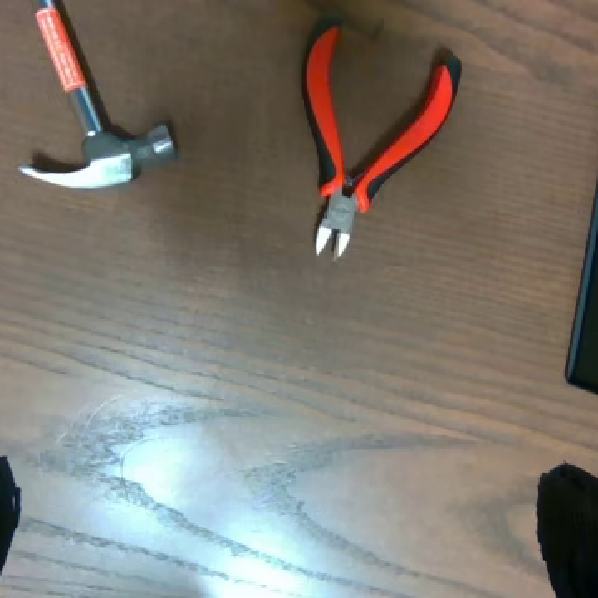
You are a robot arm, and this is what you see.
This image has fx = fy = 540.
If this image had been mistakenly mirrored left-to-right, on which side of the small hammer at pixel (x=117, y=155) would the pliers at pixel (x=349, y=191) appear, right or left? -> left
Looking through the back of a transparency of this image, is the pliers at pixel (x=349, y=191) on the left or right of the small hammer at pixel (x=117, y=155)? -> left
